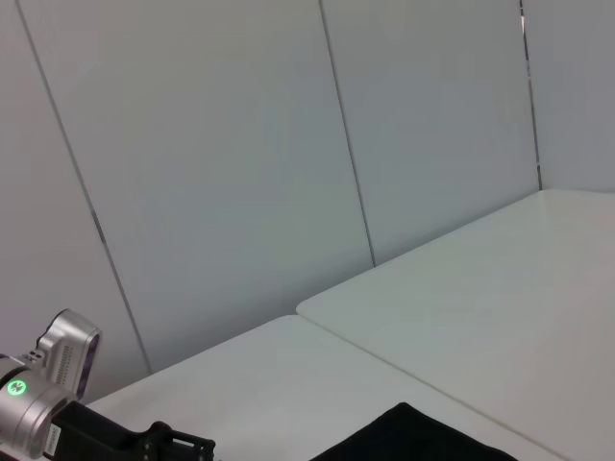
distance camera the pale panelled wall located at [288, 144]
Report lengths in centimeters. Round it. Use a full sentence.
The estimated depth of the pale panelled wall located at [288, 144] from the camera is 89 centimeters.
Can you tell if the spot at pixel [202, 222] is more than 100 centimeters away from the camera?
No
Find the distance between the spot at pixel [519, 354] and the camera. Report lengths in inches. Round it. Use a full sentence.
Along the camera's viewing axis, the spot at pixel [519, 354] is 25 inches out.
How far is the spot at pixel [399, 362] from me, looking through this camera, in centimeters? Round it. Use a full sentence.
The z-distance from the camera to the spot at pixel [399, 362] is 67 centimeters.
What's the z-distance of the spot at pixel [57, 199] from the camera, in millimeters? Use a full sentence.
Relative to the camera, the spot at pixel [57, 199] sits at a depth of 767 millimeters.
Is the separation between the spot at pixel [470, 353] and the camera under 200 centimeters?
Yes
